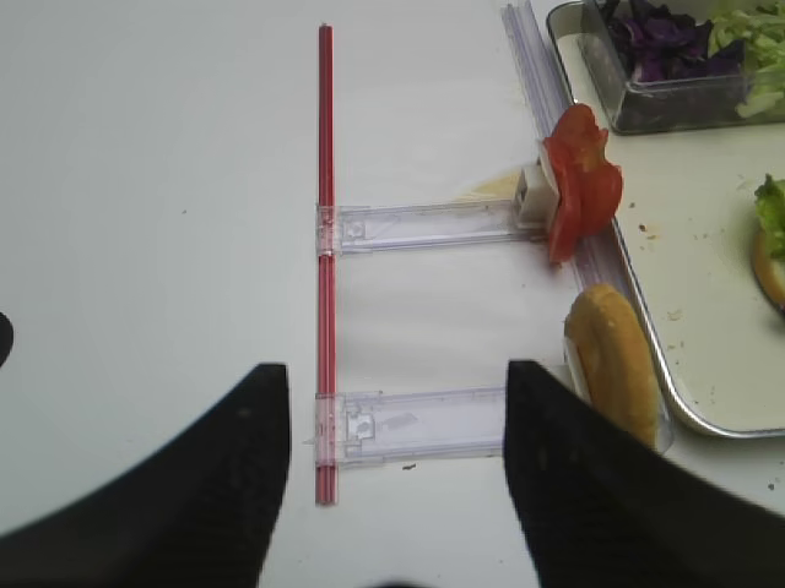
Does the tray stand tomato slices at pixel (x=579, y=183) appear on the left or right relative to the tool tip? -> right
From the camera, how far is the tray stand tomato slices at pixel (x=579, y=183) (centimetres)? -> 36.4
